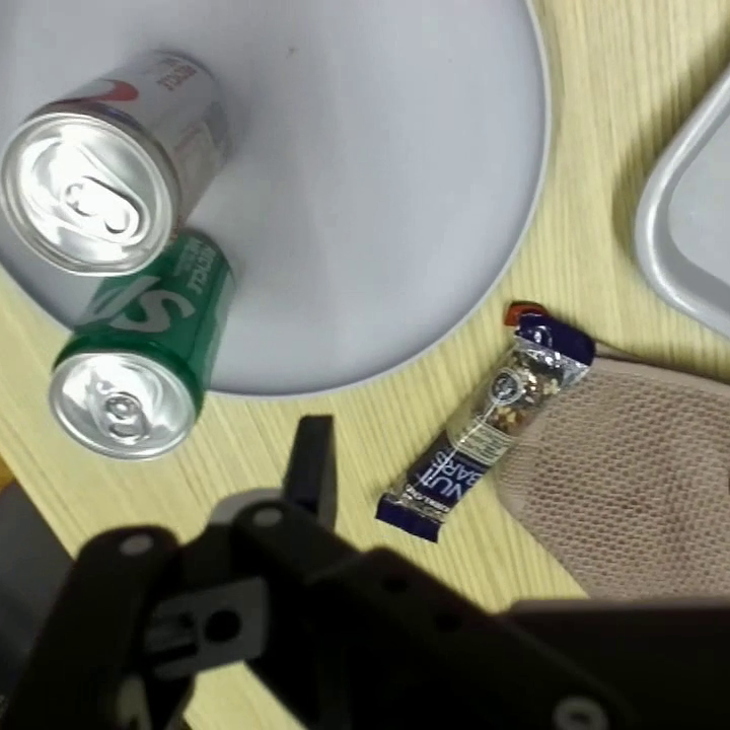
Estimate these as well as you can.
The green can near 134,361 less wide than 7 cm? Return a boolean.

true

